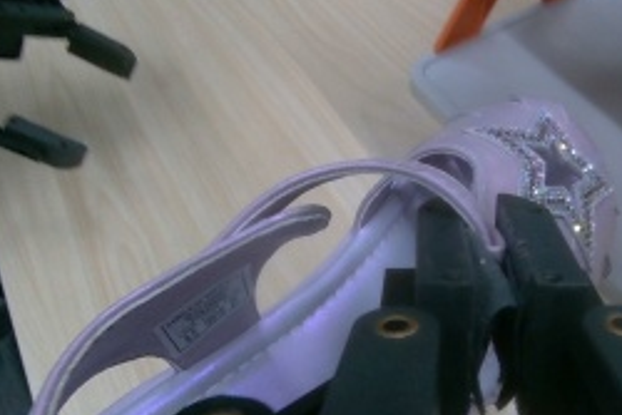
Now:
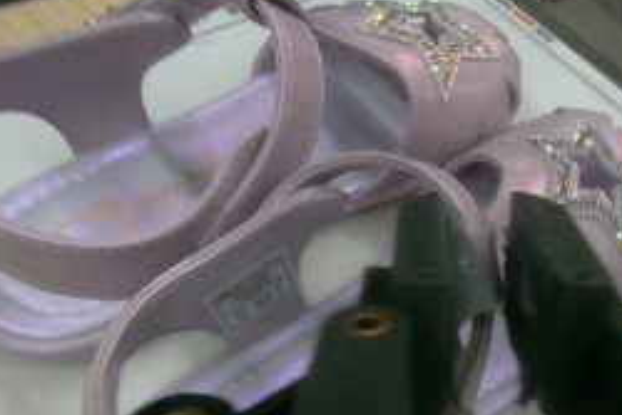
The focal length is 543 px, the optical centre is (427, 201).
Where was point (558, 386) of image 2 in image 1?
on the gripper
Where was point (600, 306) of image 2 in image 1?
on the gripper
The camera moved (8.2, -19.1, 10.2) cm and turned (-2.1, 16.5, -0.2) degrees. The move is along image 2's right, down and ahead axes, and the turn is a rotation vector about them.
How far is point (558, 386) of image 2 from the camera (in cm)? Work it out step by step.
Match in image 1: it moves with the camera, so can't triangulate
Estimated depth ≈ 7.7 cm
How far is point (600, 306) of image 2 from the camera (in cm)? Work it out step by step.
Match in image 1: it moves with the camera, so can't triangulate
Estimated depth ≈ 7.6 cm
